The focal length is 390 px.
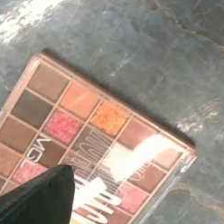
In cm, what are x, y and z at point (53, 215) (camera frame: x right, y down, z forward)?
(-1.8, 3.3, 13.1)

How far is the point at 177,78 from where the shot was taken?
0.220 metres

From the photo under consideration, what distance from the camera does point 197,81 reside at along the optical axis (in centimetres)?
21.9

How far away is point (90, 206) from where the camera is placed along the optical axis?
24.7cm

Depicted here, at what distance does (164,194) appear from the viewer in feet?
0.814

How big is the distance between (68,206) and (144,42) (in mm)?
104

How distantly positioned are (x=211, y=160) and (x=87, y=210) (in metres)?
0.084

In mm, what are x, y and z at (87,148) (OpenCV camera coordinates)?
(-13, 21, 234)

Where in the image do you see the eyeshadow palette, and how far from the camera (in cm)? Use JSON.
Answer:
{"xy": [76, 155], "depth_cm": 23.6}

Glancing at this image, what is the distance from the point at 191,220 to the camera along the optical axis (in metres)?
0.254

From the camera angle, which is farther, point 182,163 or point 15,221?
point 182,163

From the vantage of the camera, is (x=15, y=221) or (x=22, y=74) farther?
(x=22, y=74)

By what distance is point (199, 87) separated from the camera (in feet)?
0.723

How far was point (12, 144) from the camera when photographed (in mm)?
238

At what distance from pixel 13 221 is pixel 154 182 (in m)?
0.147

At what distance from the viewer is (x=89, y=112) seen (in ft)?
0.746

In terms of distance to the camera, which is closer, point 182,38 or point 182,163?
point 182,38
